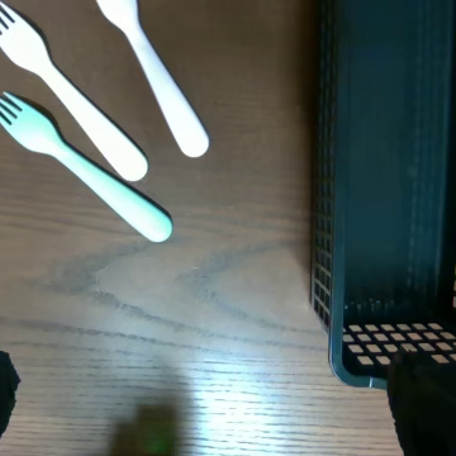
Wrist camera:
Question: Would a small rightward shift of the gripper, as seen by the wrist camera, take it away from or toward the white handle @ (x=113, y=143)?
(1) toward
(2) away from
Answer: 2

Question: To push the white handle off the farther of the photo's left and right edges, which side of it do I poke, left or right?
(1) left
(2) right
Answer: 1

